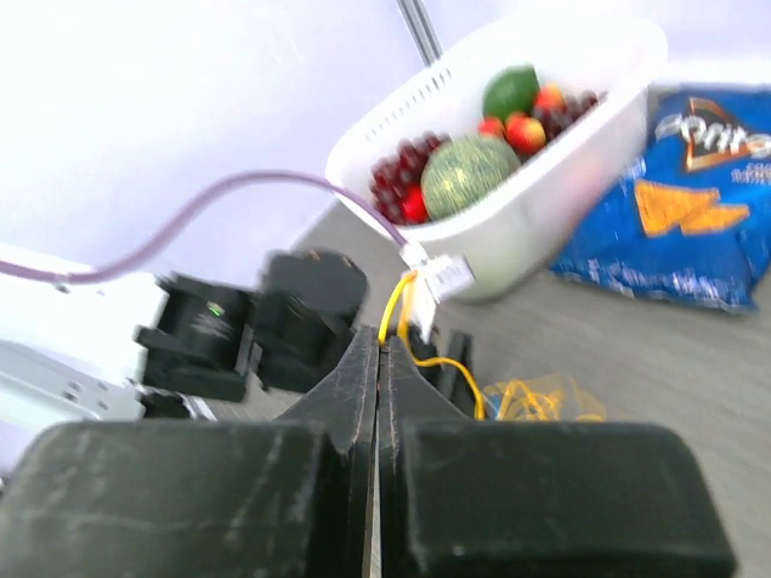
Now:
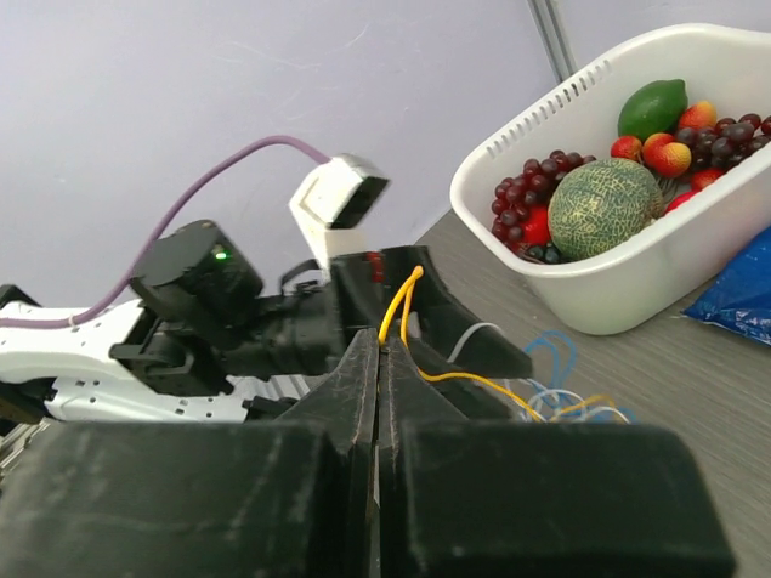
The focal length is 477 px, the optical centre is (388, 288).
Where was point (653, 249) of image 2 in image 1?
[512, 207]
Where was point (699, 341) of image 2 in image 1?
[563, 295]
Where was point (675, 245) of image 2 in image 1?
[532, 204]
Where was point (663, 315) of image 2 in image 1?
[531, 275]
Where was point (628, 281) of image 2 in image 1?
[494, 240]
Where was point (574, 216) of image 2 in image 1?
[444, 185]
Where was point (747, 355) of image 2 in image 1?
[601, 301]
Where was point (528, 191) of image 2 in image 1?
[403, 169]
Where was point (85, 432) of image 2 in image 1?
on the gripper
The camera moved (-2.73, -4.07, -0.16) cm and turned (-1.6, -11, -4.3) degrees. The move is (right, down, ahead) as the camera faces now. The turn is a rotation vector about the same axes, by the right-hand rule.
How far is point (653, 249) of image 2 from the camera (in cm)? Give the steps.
In image 1: (512, 207)
Lens distortion: small
With the camera's turn undone = (512, 207) rotated by (1.6, 11, 4.3) degrees = (624, 201)
Shift in y = 201 − 249 = -48 px
Pixels from centre = 201 − 288 = -87 px
Depth = (focal length × move down − pixels from centre × move ahead) / shift = (477 × (-4.07) − (-87) × (-0.16)) / (-48) = (-1941.39 − 13.92) / (-48) = -1955.31 / (-48) = 40.7 cm
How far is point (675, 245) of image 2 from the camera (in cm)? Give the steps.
In image 1: (532, 204)
Lens distortion: small
With the camera's turn undone = (532, 204) rotated by (1.6, 11, 4.3) degrees = (648, 198)
Shift in y = 198 − 245 = -47 px
Pixels from centre = 198 − 288 = -90 px
Depth = (focal length × move down − pixels from centre × move ahead) / shift = (477 × (-4.07) − (-90) × (-0.16)) / (-47) = (-1941.39 − 14.4) / (-47) = -1955.79 / (-47) = 41.6 cm
